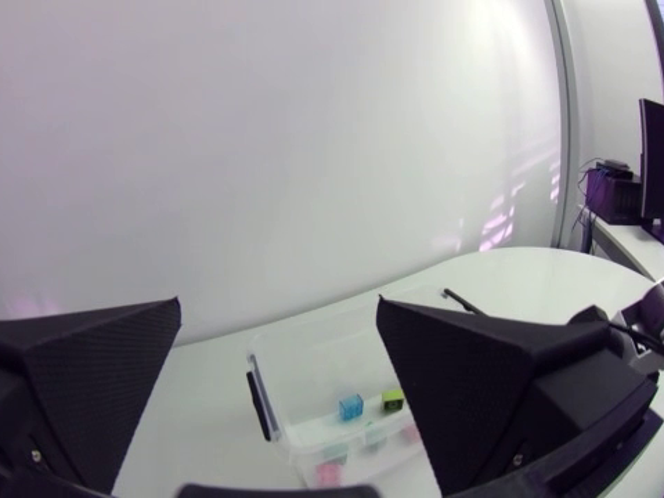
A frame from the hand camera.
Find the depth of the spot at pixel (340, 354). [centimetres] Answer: 41.8
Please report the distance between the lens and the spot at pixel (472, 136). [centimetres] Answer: 82.7
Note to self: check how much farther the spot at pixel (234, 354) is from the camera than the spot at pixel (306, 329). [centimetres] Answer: 19.7
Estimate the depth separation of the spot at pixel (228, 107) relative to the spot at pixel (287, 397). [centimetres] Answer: 10.2
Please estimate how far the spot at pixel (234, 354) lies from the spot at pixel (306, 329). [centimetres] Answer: 27.7
